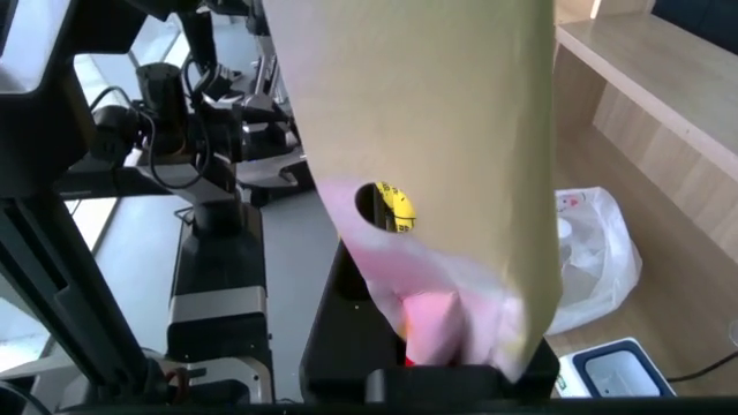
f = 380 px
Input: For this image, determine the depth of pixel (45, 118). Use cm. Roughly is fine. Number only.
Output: 19
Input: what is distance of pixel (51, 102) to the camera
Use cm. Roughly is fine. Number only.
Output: 19
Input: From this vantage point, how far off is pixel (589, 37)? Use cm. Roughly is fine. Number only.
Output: 66
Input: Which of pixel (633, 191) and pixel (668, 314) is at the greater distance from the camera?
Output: pixel (633, 191)
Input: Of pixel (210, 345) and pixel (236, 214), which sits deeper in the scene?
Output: pixel (236, 214)
